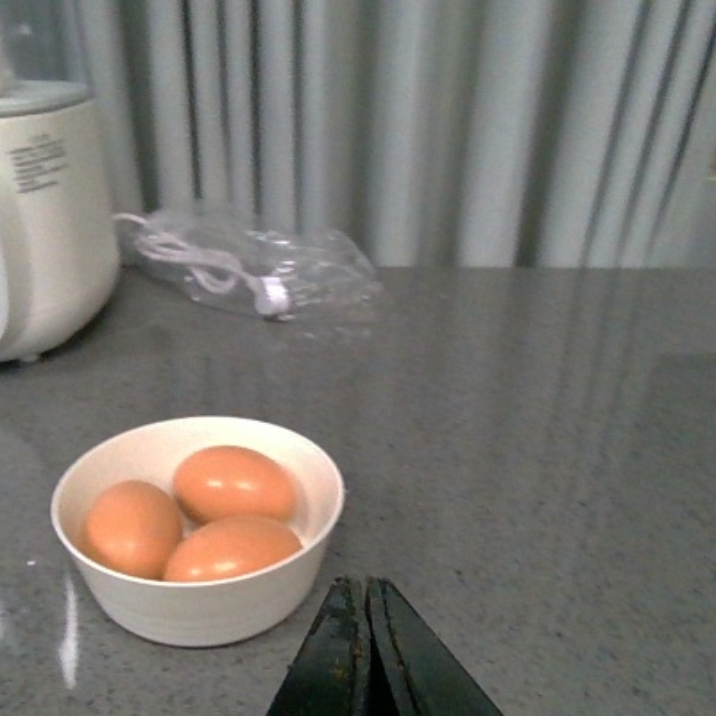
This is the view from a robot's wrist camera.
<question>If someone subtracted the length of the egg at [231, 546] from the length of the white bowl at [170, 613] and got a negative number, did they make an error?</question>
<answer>Yes.</answer>
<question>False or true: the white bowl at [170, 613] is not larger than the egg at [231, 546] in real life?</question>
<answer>False.</answer>
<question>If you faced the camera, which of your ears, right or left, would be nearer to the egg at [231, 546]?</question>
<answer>Right.</answer>
